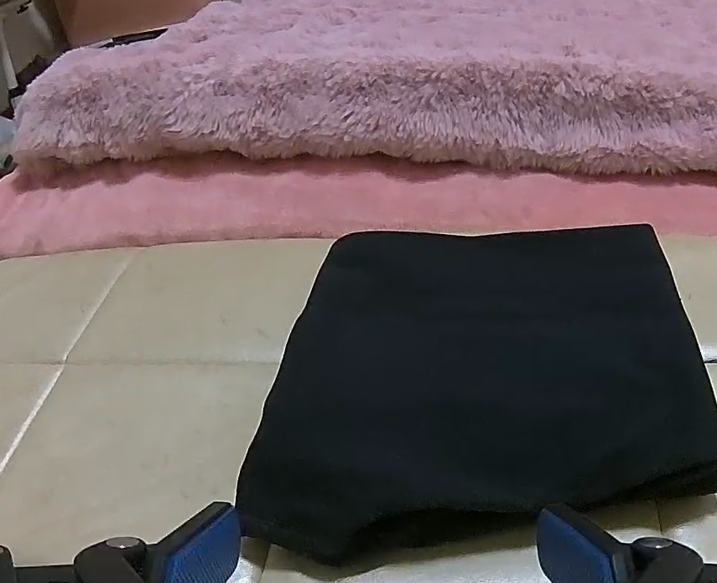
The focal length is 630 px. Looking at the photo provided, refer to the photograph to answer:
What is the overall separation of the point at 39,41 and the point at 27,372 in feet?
6.032

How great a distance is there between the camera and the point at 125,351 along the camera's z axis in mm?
442

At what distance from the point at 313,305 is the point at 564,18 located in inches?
27.08

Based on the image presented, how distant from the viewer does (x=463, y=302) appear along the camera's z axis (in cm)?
38.1

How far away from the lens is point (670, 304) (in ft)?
1.154

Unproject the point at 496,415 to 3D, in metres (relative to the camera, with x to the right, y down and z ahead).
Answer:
(0.070, 0.063, 0.310)

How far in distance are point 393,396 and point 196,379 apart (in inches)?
5.97

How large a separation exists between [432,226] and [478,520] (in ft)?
0.969

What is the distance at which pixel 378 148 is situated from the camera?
56.0 centimetres

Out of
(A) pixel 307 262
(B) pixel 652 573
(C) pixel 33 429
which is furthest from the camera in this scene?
(A) pixel 307 262

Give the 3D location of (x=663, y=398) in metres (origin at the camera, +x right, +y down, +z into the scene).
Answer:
(0.164, 0.054, 0.304)

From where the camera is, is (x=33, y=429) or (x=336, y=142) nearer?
(x=33, y=429)

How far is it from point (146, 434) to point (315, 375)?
0.122m

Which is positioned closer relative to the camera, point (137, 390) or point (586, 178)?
point (137, 390)

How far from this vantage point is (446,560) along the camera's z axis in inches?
10.89

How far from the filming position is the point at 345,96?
55.1 centimetres

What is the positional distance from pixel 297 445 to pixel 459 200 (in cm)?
30.9

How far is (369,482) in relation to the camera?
283 mm

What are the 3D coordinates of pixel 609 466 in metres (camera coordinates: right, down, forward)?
(0.122, 0.083, 0.277)

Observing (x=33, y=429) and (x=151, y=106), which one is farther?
(x=151, y=106)

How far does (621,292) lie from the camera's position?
1.208 ft

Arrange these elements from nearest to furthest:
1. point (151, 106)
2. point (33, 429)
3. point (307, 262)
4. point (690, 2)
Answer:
1. point (33, 429)
2. point (307, 262)
3. point (151, 106)
4. point (690, 2)

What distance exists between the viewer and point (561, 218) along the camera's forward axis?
1.703 ft
